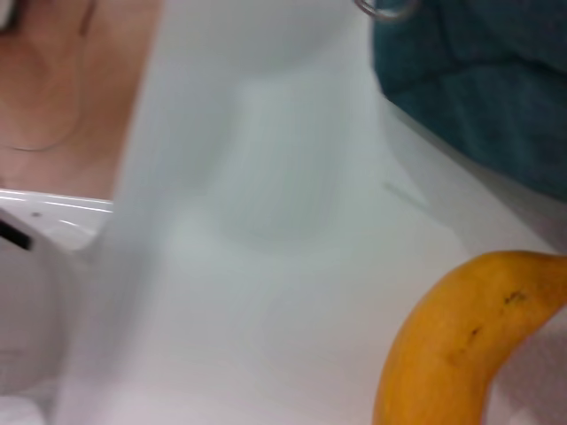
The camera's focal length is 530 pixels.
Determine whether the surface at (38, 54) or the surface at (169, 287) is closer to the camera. the surface at (169, 287)
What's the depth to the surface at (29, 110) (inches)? 47.9 inches
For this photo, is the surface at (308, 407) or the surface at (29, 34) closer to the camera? the surface at (308, 407)
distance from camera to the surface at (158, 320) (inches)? 10.0 inches
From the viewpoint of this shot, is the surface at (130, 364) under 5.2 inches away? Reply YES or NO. NO
